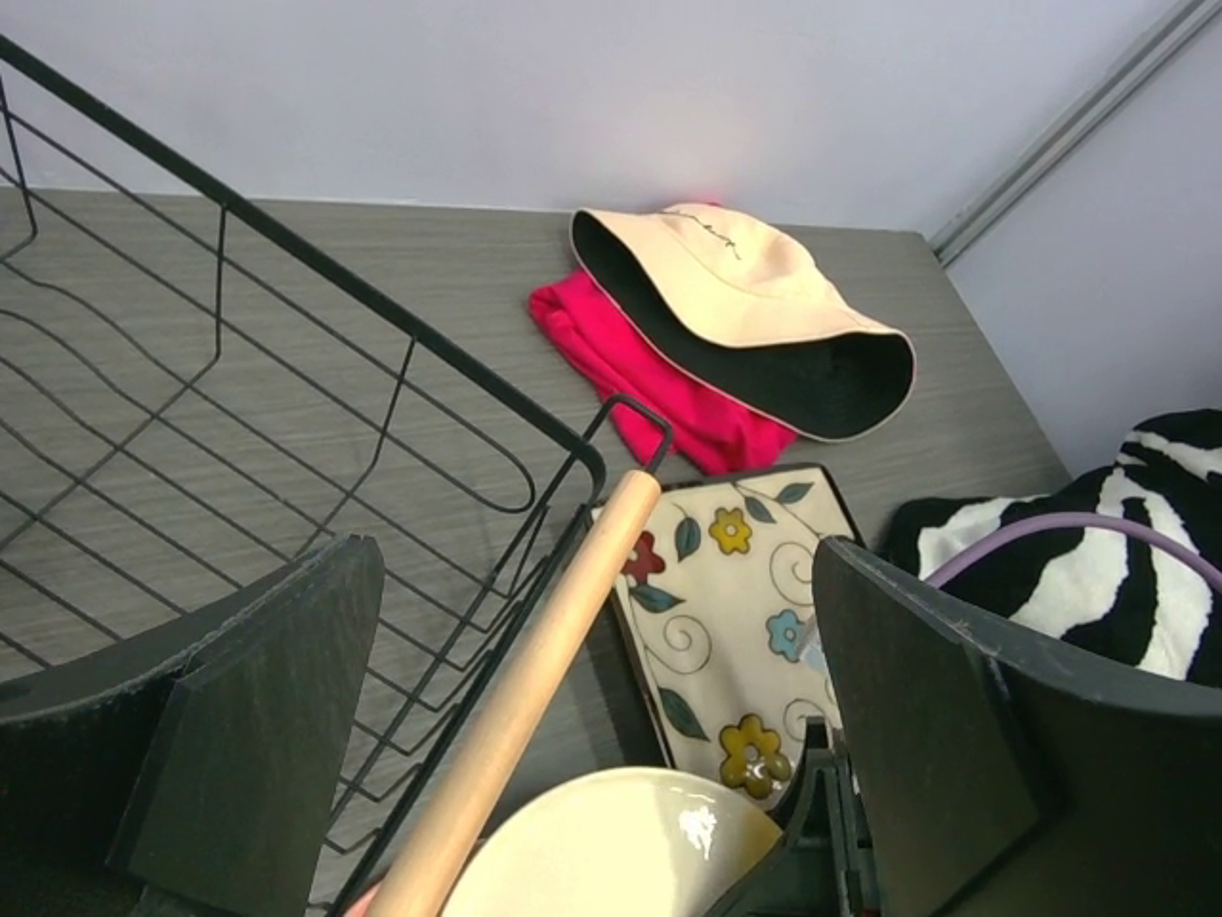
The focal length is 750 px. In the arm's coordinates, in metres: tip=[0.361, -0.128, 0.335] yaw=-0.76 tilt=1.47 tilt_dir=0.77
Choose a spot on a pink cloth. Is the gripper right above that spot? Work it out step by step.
Pink cloth: pixel (722, 434)
Spot straight below the gripper: (387, 804)
Error right in the picture ~ 0.206 m
Error up in the picture ~ 0.269 m
Picture right, in the arm's axes = (cos(yaw), sin(yaw)) = (cos(-0.76), sin(-0.76)) = (0.725, -0.689)
Picture up, in the arm's axes = (-sin(yaw), cos(yaw)) = (0.689, 0.725)
Move = error right * picture right + error up * picture up = 0.206 * (0.725, -0.689) + 0.269 * (0.689, 0.725) = (0.335, 0.053) m
Goal = tip + move = (0.361, -0.128) + (0.335, 0.053) = (0.696, -0.075) m
Distance to move = sqrt(0.335**2 + 0.053**2) = 0.339 m
Lined up (within 0.02 m)? 0.339 >= 0.02, so no
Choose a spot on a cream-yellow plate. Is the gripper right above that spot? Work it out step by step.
Cream-yellow plate: pixel (642, 841)
Spot straight below the gripper: (387, 804)
Error right in the picture ~ 0.128 m
Error up in the picture ~ -0.017 m
Picture right, in the arm's axes = (cos(yaw), sin(yaw)) = (cos(-0.76), sin(-0.76)) = (0.725, -0.689)
Picture up, in the arm's axes = (-sin(yaw), cos(yaw)) = (0.689, 0.725)
Move = error right * picture right + error up * picture up = 0.128 * (0.725, -0.689) + (-0.017) * (0.689, 0.725) = (0.081, -0.101) m
Goal = tip + move = (0.361, -0.128) + (0.081, -0.101) = (0.442, -0.229) m
Distance to move = sqrt(0.081**2 + (-0.101)**2) = 0.129 m
Lined up (within 0.02 m)? 0.129 >= 0.02, so no
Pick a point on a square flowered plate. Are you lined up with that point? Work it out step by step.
Square flowered plate: pixel (711, 600)
Spot straight below the gripper: (387, 804)
Error right in the picture ~ 0.181 m
Error up in the picture ~ 0.127 m
Picture right, in the arm's axes = (cos(yaw), sin(yaw)) = (cos(-0.76), sin(-0.76)) = (0.725, -0.689)
Picture up, in the arm's axes = (-sin(yaw), cos(yaw)) = (0.689, 0.725)
Move = error right * picture right + error up * picture up = 0.181 * (0.725, -0.689) + 0.127 * (0.689, 0.725) = (0.219, -0.033) m
Goal = tip + move = (0.361, -0.128) + (0.219, -0.033) = (0.580, -0.161) m
Distance to move = sqrt(0.219**2 + (-0.033)**2) = 0.221 m
Lined up (within 0.02 m)? 0.221 >= 0.02, so no
